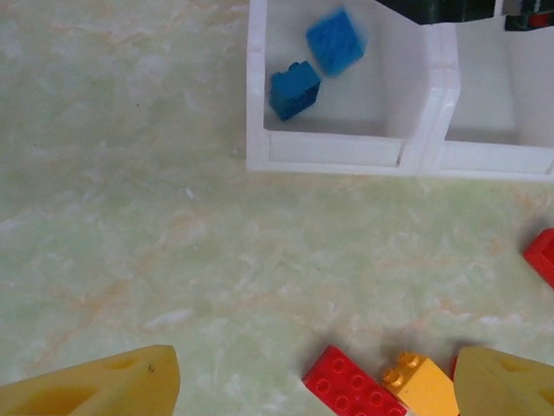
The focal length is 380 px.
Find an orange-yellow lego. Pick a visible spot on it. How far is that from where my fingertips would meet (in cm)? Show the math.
Where the fingertips would meet: at (316, 341), depth ≈ 9.5 cm
Orange-yellow lego: at (416, 382), depth ≈ 24.3 cm
Forward = object depth - fingertip depth = 24.3 - 9.5 = 14.8 cm
Right of the fingertips ≈ 6.6 cm
Down from the fingertips ≈ 7.3 cm
Distance = sqrt(forward^2 + right^2 + down^2) = sqrt(14.8^2 + 6.6^2 + 7.3^2) = 17.8 cm
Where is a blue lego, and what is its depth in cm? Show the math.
Pixel: (296, 85)
Edge pixels: (269, 104), (316, 74)
Size in the image = sqrt((316 - 269)^2 + (104 - 74)^2) = 56 px
Actual size ≈ 4.1 cm
Distance from the camera = focal length * actual size / size in the image = 380 * 4.1 / 56 = 27.8 cm
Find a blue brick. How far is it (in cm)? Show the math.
Pixel: (335, 41)
Edge pixels: (321, 20), (349, 65)
Size in the image = sqrt((349 - 321)^2 + (65 - 20)^2) = 53 px
Actual size ≈ 4.0 cm
Distance from the camera = focal length * actual size / size in the image = 380 * 4.0 / 53 = 28.7 cm
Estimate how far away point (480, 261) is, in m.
0.302
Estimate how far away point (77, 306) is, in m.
0.248
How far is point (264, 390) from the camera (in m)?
0.256
